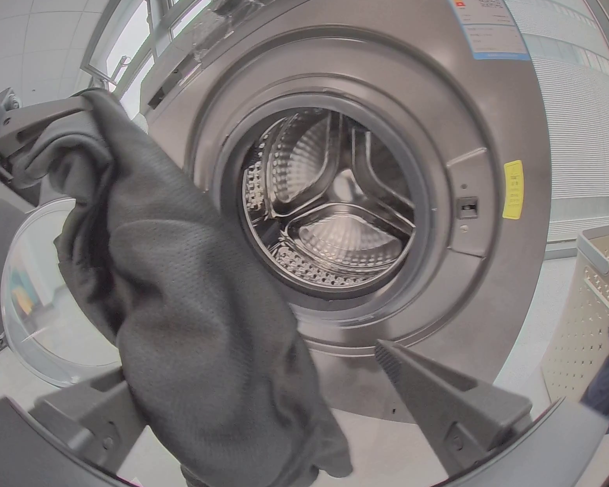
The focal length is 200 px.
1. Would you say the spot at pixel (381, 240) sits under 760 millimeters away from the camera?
Yes.
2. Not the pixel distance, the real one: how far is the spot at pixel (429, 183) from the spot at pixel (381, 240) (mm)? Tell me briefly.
About 353 millimeters apart.
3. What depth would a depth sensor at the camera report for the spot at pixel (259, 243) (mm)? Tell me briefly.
About 412 millimeters.
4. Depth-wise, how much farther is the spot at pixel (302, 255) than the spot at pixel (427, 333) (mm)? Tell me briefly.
Roughly 368 millimeters farther from the camera.
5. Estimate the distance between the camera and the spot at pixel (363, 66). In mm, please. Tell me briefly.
Depth: 161 millimeters.
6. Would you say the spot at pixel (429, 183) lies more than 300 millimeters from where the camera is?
No.
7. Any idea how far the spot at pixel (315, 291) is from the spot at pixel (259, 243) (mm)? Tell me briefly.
It's about 152 millimeters.
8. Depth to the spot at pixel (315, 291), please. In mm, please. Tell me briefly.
About 368 millimeters.
